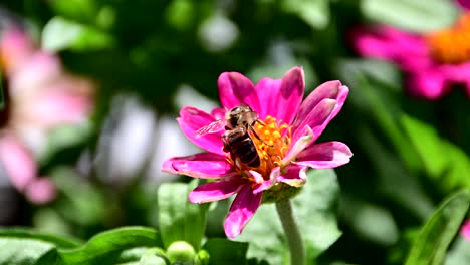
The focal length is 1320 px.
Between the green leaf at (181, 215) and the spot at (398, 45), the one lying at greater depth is the spot at (398, 45).
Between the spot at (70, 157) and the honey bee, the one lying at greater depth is the spot at (70, 157).
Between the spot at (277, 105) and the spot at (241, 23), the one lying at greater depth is the spot at (241, 23).
